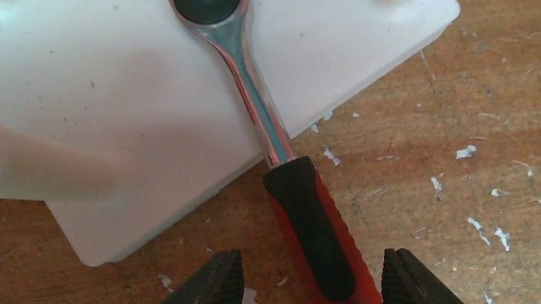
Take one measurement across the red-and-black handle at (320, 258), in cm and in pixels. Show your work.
Real size ≈ 1.8 cm
Edges: (298, 269), (354, 244)
Size in pixels = √((354 − 298)² + (269 − 244)²) = 61 px
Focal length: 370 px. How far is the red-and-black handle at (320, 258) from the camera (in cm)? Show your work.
Depth = focal length × real size ÷ size in pixels = 370 × 1.8 ÷ 61 = 10.9 cm
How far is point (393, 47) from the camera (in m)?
0.135
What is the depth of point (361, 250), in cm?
13.4
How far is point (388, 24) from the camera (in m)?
0.137
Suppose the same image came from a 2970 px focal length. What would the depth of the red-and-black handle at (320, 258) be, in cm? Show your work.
Depth = focal length × real size ÷ size in pixels = 2970 × 1.8 ÷ 61 = 87.6 cm
